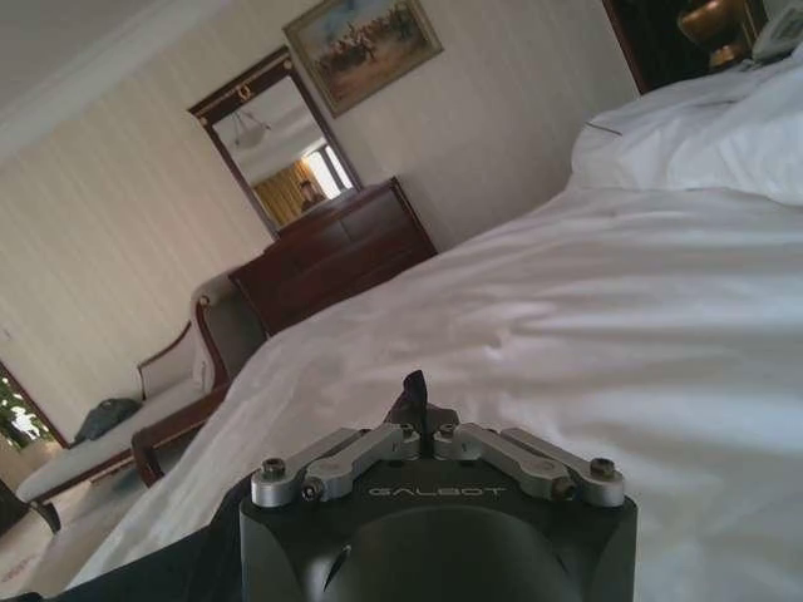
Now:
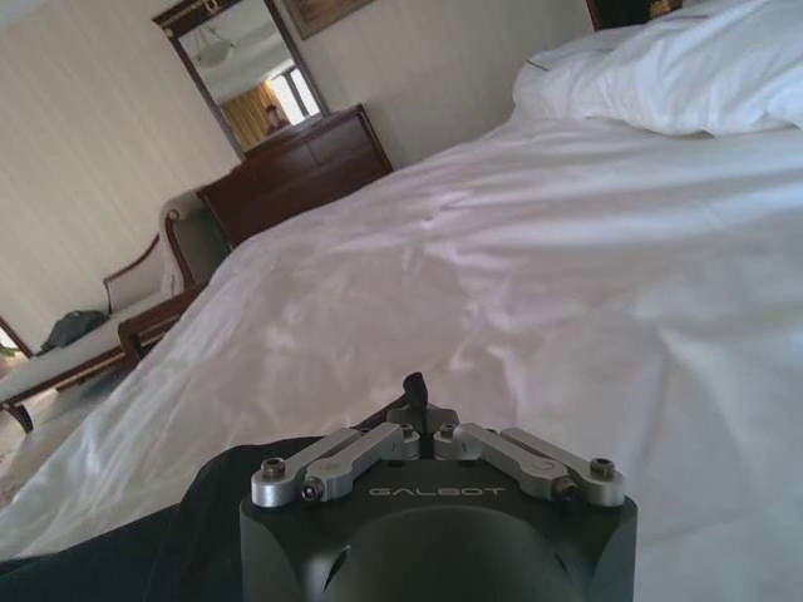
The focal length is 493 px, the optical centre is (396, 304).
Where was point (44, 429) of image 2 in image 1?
[71, 529]
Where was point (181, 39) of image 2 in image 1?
[215, 126]
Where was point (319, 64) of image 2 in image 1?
[350, 139]
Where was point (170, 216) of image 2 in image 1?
[200, 302]
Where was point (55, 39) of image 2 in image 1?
[99, 135]
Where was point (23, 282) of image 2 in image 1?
[60, 371]
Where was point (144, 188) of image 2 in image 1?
[179, 272]
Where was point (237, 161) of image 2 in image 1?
[271, 241]
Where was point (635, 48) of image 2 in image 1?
[784, 98]
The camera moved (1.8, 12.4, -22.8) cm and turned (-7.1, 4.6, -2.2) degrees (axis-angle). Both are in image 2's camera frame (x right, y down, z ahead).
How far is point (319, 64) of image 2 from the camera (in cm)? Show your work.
Same point in image 1: (350, 139)
Lens distortion: small
Without the rotation = (350, 139) rotated by (7.1, -4.6, 2.2) degrees = (314, 63)
Shift in x = 314 - 319 = -5 px, too small to triangulate
Estimated depth ~ 320.7 cm
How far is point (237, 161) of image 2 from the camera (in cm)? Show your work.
Same point in image 1: (271, 241)
Lens distortion: small
Without the rotation = (271, 241) rotated by (7.1, -4.6, 2.2) degrees = (228, 169)
Shift in x = 228 - 237 = -9 px, too small to triangulate
Estimated depth ~ 341.1 cm
